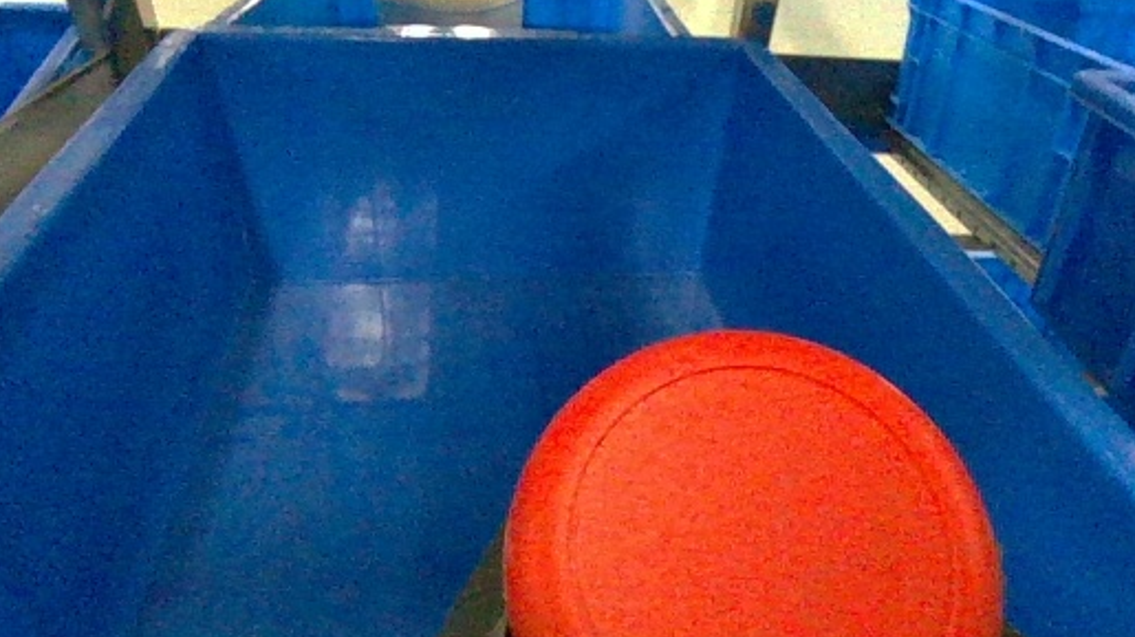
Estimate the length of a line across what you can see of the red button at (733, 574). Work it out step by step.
True size ~ 3.7 cm
Endpoints: (503, 574), (1001, 574)
Apparent size = 1001 - 503 = 498 px
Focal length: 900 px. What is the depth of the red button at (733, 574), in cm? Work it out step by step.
Distance = focal length * true size / apparent size = 900 * 3.7 / 498 = 6.7 cm
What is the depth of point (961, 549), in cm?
6.5
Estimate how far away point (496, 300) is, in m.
0.598
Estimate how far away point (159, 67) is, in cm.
46.0
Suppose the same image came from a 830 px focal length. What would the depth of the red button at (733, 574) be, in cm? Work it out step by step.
Distance = focal length * true size / apparent size = 830 * 3.7 / 498 = 6.2 cm
